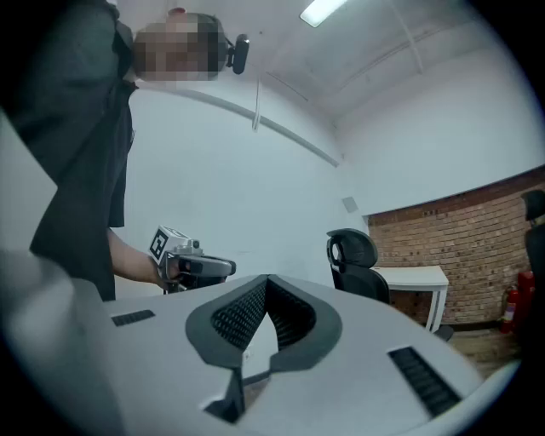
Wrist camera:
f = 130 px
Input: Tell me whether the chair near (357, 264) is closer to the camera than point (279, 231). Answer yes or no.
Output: Yes
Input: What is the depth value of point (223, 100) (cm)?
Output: Depth: 81.8 cm.
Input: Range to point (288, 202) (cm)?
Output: About 101.8 cm.
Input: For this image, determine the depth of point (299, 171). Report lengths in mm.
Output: Approximately 1174 mm.
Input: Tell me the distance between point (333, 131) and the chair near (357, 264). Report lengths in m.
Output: Roughly 2.185 m in a straight line.
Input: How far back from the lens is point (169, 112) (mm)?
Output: Roughly 628 mm.
